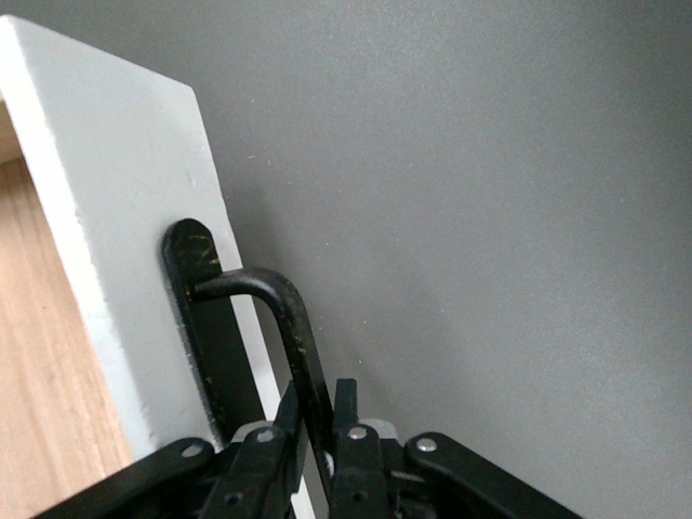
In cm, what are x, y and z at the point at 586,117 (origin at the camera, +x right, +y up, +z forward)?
(15.7, 9.7, 27.5)

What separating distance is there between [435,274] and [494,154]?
9.2 centimetres

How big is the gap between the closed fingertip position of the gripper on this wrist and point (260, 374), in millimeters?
33

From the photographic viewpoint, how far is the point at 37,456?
210 millimetres

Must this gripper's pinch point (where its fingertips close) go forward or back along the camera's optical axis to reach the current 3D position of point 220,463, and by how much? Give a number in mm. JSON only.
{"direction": "back", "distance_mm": 51}

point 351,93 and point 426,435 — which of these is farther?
point 351,93

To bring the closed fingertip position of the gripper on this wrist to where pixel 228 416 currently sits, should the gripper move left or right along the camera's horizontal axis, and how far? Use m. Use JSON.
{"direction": "left", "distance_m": 0.030}

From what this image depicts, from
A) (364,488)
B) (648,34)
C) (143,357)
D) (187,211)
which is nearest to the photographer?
(364,488)

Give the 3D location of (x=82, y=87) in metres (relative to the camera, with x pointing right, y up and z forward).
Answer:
(-0.073, 0.049, 0.114)

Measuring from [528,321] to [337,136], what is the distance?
0.627ft

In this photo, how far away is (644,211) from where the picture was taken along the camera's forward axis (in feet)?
0.93

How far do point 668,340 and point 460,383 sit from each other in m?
0.15

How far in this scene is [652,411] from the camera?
0.31 metres

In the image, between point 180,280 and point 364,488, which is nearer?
point 364,488

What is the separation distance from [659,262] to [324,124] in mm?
251

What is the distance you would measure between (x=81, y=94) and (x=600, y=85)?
0.29 meters

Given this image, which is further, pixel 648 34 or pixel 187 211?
pixel 648 34

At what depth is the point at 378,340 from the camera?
31.9cm

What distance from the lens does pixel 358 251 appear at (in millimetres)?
308

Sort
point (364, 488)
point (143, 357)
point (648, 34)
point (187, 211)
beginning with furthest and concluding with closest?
point (648, 34), point (187, 211), point (143, 357), point (364, 488)

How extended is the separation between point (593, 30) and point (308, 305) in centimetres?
26.5

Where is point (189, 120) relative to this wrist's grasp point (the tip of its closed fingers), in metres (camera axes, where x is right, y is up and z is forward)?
(-0.054, 0.120, 0.004)

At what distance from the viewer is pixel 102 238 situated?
10.8 centimetres

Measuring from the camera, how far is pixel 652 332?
29.7cm

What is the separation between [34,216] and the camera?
0.627 ft

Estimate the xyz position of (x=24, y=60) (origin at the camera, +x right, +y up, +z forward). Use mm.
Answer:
(-77, 49, 99)

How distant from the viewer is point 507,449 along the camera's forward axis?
1.065 feet
